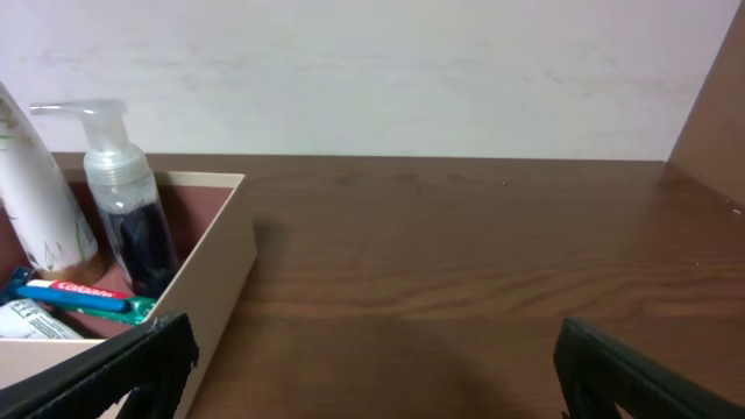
1. Along the tool's pointing axis, how far past the tip is the bottle at (120, 176)?
19.3 centimetres
2. Should the end effector go left or right so it's aligned with the bottle at (120, 176)?
left
